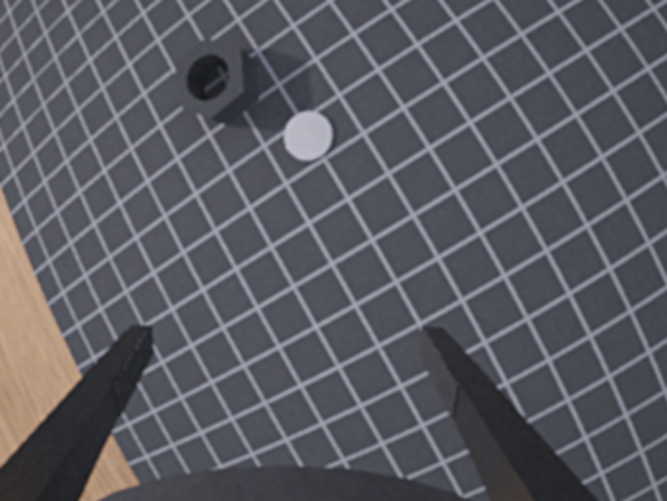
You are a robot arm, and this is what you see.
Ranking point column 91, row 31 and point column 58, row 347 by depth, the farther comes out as point column 58, row 347.
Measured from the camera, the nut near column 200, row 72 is 26.6 cm away.
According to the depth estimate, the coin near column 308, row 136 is 26.1 cm from the camera.
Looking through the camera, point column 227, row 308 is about 27.9 cm away.
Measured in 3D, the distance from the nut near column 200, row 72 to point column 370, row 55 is 9.0 cm.
